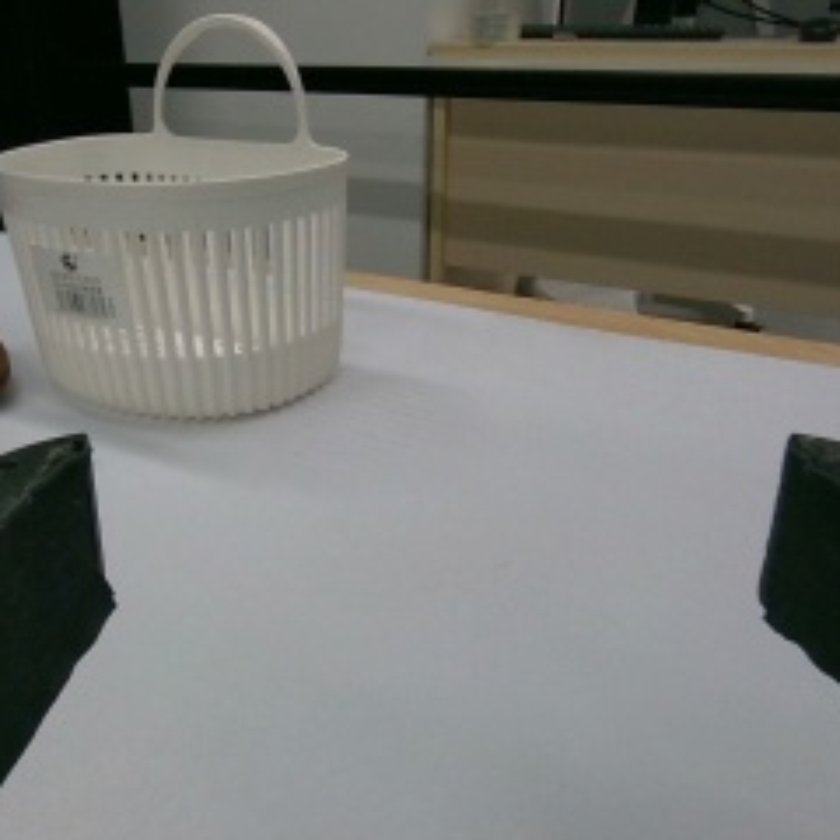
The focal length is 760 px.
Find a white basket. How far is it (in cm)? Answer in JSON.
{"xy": [176, 232], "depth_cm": 28.3}
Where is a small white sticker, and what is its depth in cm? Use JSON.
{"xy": [82, 288], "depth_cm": 30.2}
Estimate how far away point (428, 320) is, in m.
0.437
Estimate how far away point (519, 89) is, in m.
1.059
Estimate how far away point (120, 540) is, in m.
0.250
